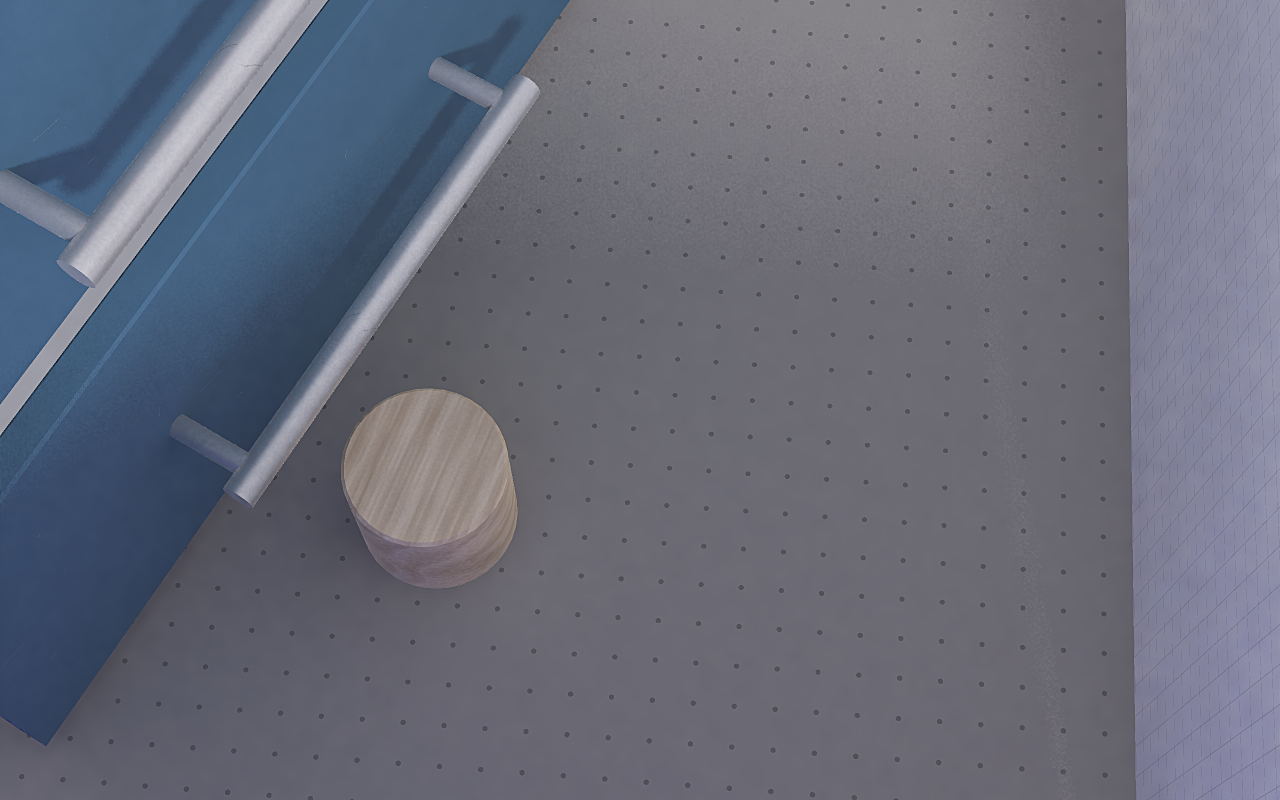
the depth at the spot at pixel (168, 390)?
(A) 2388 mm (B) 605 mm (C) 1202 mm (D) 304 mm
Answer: B
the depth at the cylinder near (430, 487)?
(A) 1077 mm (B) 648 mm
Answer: B
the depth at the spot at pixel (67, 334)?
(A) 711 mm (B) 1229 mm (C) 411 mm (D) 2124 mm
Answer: A
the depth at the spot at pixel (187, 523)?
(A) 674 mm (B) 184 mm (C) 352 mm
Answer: A
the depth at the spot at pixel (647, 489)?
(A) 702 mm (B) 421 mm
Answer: A
